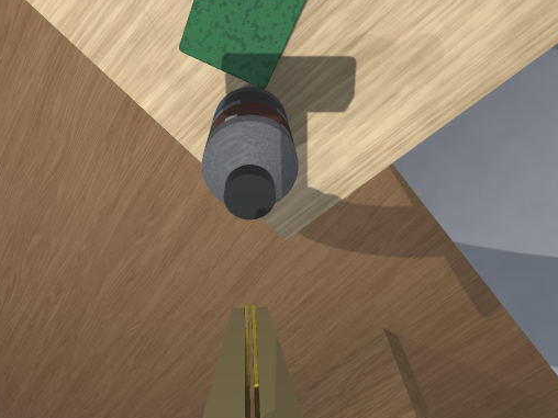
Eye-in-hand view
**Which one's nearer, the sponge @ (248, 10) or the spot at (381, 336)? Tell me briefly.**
Looks like the sponge @ (248, 10).

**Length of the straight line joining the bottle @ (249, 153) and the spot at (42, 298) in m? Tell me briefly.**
Close to 1.45 metres.

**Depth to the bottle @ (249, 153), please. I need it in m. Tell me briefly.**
0.23 metres or so.

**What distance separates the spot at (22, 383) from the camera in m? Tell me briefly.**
That's 1.57 metres.

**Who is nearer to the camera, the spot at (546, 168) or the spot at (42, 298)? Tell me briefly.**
It's the spot at (546, 168).

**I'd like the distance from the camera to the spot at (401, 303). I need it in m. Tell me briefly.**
Close to 1.44 metres.

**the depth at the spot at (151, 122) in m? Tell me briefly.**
Its depth is about 1.03 metres.

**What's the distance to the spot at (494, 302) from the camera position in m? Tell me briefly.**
Its depth is about 1.47 metres.

